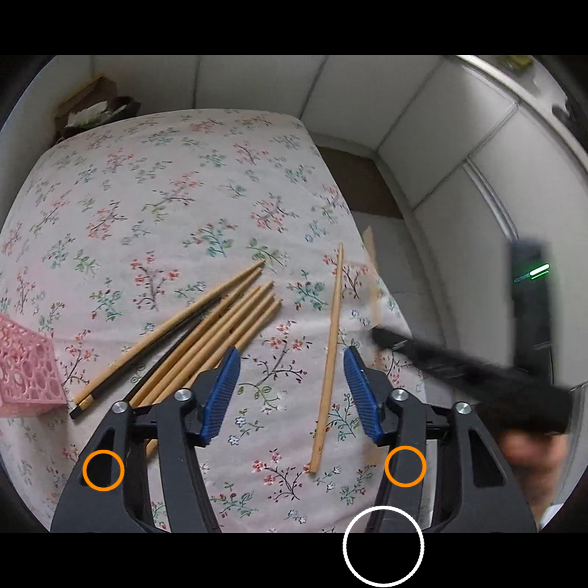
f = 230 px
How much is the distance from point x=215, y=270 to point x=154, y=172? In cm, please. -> 17.1 cm
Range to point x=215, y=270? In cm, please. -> 20.4 cm
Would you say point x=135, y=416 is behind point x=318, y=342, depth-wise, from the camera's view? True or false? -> false
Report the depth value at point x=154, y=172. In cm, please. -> 21.7 cm
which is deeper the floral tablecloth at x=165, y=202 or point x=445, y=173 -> point x=445, y=173
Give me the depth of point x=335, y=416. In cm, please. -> 18.5 cm
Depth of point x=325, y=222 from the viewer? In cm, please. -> 26.3 cm
